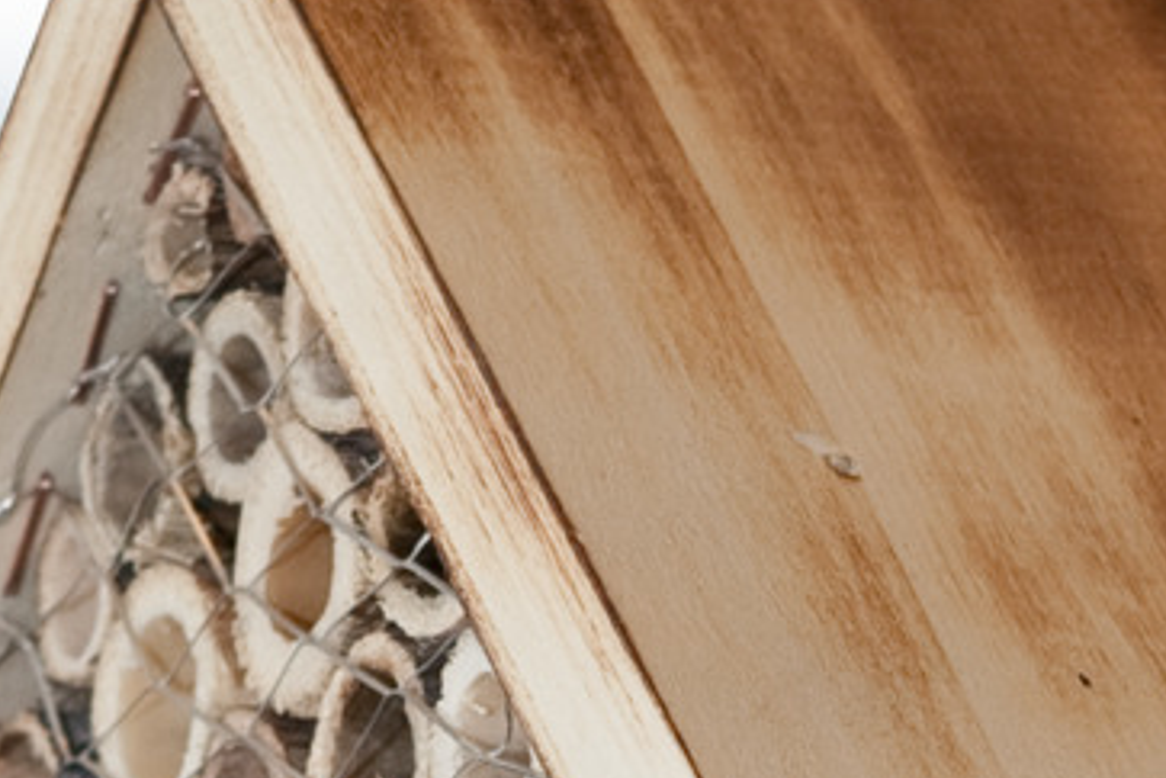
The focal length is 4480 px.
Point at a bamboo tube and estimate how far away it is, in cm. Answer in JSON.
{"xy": [297, 567], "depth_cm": 27.7}
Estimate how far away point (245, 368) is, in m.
0.281
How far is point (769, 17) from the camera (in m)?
0.258
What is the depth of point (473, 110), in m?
0.250
